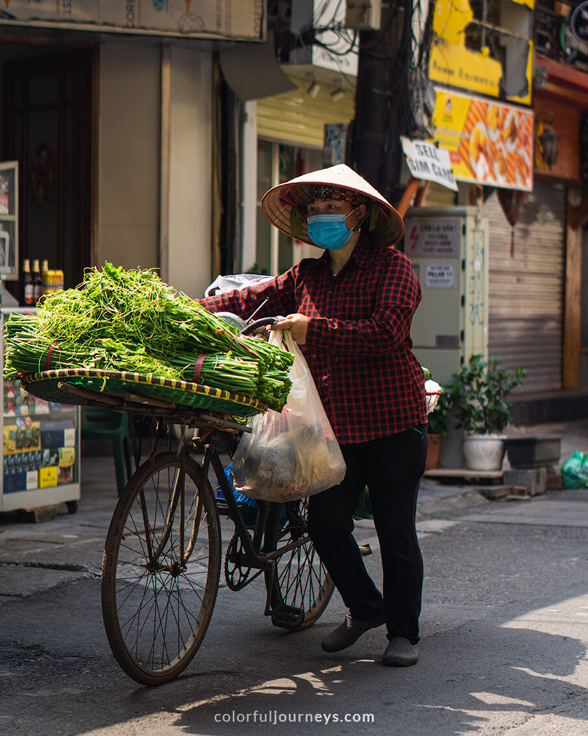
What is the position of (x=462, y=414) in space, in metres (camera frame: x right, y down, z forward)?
(1.50, 0.41, 9.73)

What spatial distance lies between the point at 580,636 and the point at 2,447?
3.91 meters

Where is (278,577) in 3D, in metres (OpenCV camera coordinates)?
(-0.07, 0.91, 4.77)

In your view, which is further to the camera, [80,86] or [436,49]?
[436,49]

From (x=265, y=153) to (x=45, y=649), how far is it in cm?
849

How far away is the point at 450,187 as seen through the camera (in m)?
10.6

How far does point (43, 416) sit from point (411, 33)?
4484 mm

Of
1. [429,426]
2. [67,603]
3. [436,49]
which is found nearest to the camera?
[67,603]

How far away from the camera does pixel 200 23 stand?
31.6ft

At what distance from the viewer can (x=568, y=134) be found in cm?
1727

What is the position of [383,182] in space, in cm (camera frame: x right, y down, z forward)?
(78, -161, 948)

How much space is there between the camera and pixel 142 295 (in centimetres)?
373

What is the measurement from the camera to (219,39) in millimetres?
9828

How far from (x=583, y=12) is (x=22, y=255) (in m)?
9.02

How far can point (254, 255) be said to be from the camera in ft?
36.4

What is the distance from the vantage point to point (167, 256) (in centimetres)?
1028

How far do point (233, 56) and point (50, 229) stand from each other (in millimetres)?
2448

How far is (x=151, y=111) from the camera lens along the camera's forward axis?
10227 mm

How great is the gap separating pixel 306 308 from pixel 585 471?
20.4ft

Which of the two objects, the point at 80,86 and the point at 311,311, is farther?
the point at 80,86

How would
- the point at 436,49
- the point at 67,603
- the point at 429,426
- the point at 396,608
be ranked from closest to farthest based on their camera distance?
the point at 396,608, the point at 67,603, the point at 429,426, the point at 436,49

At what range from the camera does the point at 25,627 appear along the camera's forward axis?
4871 mm

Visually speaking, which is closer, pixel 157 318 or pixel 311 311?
pixel 157 318
